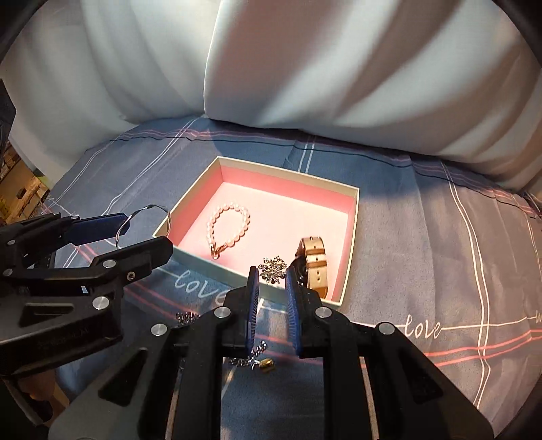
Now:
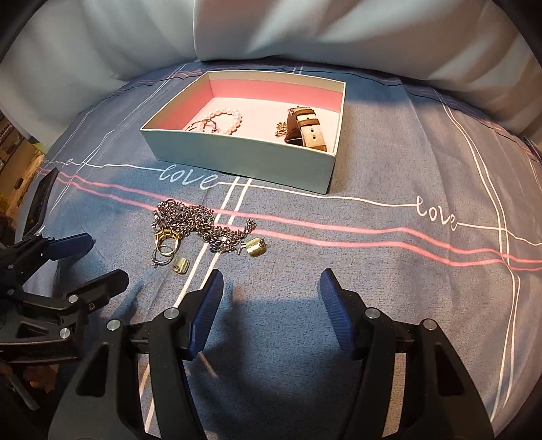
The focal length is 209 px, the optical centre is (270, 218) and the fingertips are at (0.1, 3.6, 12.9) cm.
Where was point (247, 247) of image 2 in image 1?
[259, 364]
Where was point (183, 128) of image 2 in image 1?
[193, 224]
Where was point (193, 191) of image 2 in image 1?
[209, 304]
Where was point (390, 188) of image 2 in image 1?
[386, 307]
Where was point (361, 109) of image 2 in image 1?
[371, 208]
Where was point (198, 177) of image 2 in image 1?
[213, 290]
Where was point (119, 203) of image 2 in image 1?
[137, 302]
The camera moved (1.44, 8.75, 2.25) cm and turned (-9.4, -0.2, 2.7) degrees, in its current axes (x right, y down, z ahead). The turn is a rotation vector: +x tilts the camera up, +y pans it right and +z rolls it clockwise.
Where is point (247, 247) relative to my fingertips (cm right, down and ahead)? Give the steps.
Same point in image 1: (259, 364)
Lens distortion: too large to triangulate
Depth by eye ≈ 15.6 cm
Right of the camera = (x - centre x) × depth / focal length = (247 - 270) × 15.6 / 209 = -1.7 cm
Down from the camera = (y - centre y) × depth / focal length = (247 - 218) × 15.6 / 209 = 2.2 cm
From the fingertips = (right, down, depth) - fingertips = (-1.7, 2.2, 15.6) - (0.1, 3.6, 12.9) = (-1.8, -1.4, 2.7) cm
Between the fingers? no
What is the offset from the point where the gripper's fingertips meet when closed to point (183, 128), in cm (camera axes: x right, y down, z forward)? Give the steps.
Same point in image 1: (193, 224)
Lens distortion: too large to triangulate
Depth by eye ≈ 24.6 cm
Right of the camera ≈ -11.8 cm
Down from the camera ≈ -12.2 cm
From the fingertips = (right, down, depth) - fingertips = (-11.8, -12.2, 24.6) - (0.1, 3.6, 12.9) = (-11.9, -15.8, 11.7) cm
Between the fingers? no
